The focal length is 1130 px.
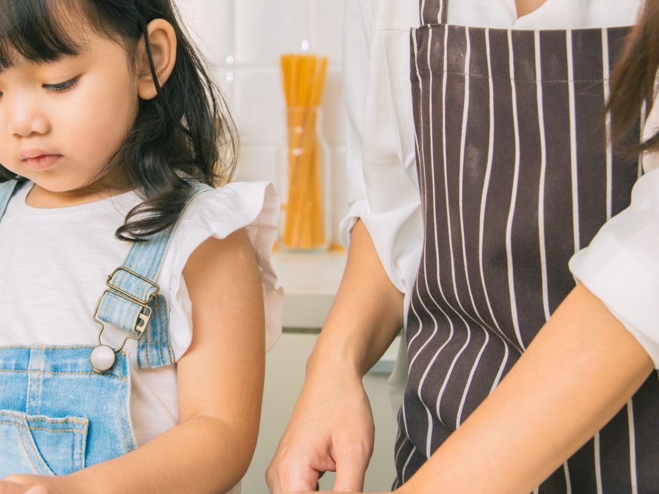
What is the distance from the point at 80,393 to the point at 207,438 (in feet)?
0.41

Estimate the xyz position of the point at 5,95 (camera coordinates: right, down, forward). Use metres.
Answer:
(-0.27, -0.13, 0.92)

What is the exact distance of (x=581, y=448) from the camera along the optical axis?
0.80m

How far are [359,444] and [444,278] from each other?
14cm

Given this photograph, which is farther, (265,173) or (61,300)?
(265,173)

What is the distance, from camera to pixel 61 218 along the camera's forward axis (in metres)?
1.05

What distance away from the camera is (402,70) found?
0.91 m

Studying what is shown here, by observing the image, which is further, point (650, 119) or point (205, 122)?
point (205, 122)

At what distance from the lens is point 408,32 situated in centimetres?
90

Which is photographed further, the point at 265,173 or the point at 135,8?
the point at 265,173

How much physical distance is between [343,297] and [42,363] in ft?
0.88

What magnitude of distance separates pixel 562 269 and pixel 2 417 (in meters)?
0.49

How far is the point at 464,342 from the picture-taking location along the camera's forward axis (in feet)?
2.78

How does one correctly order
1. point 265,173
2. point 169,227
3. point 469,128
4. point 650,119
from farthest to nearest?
point 265,173 → point 169,227 → point 469,128 → point 650,119

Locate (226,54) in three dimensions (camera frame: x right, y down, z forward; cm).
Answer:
(-18, -34, 197)

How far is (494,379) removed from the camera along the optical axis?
82 centimetres

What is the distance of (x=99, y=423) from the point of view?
95 centimetres

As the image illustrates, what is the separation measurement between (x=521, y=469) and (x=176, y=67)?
57 cm

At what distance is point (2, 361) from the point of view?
990mm

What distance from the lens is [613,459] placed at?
2.60 feet

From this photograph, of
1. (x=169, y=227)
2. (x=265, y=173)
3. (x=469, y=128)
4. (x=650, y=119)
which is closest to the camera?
(x=650, y=119)

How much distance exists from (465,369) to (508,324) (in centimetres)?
5

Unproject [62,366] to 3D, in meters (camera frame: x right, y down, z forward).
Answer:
(-0.23, 0.10, 0.97)
